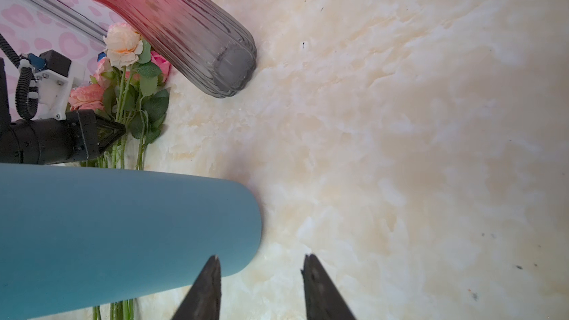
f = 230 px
> If the camera were focused on the white rose at <123, 41>, would switching to the blue vase mean focusing farther away?
No
> Of the statements the white rose at <123, 41> is nearer or the blue vase is nearer, regarding closeness to the lens, which one is an error?
The white rose is nearer
> Looking from the bottom of the picture upward, is the white rose at <123, 41> seen earlier than the blue vase?
No
